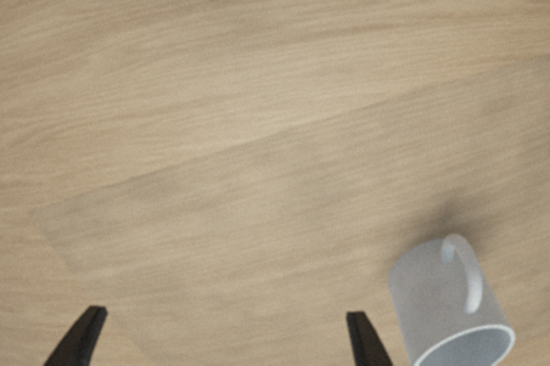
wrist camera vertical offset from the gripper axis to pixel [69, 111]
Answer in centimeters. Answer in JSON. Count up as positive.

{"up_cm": 3.4}

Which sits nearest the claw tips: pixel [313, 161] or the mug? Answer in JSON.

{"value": "pixel [313, 161]"}

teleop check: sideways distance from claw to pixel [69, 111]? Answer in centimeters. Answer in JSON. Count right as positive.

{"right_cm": -12.2}

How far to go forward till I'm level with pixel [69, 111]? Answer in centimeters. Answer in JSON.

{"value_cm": 14.3}

